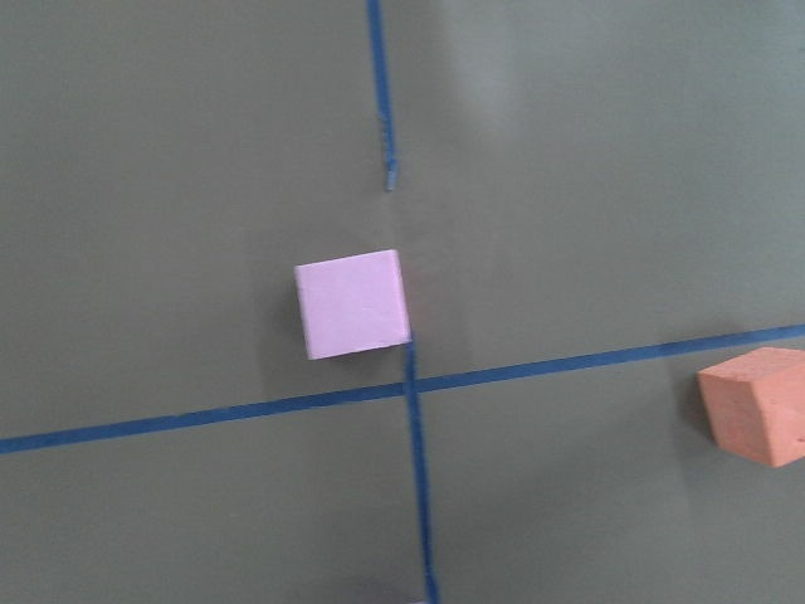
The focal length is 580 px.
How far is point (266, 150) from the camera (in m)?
0.418
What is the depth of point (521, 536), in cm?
43.4
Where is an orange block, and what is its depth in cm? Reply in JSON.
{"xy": [755, 405], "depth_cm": 39.1}
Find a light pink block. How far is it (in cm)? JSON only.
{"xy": [354, 303], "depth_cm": 36.4}
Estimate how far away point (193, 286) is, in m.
0.411
